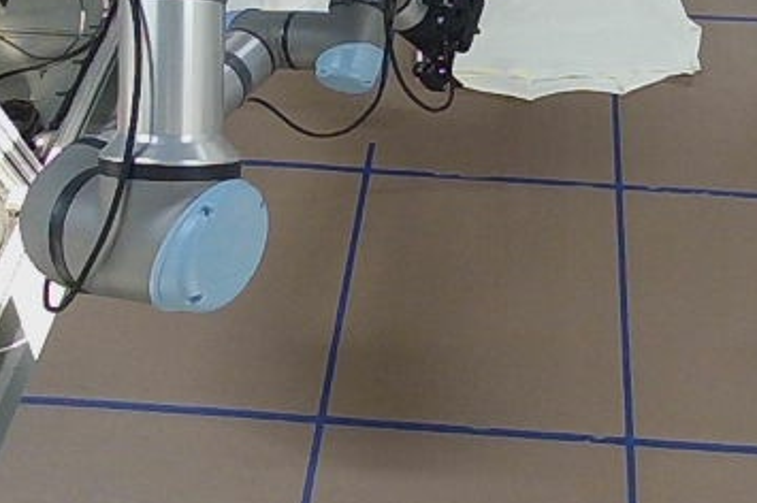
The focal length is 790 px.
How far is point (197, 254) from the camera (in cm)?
63.0
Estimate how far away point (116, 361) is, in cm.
106.1
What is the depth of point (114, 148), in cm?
64.8
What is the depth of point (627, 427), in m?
1.01
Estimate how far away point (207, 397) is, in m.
1.03
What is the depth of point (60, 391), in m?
1.04
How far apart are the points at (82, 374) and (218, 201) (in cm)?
57.0
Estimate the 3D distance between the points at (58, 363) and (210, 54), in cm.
62.6
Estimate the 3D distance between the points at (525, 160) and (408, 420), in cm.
45.8
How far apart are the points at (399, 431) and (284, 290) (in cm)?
26.8
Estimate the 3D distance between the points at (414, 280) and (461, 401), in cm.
19.4
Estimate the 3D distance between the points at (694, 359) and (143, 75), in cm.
77.9
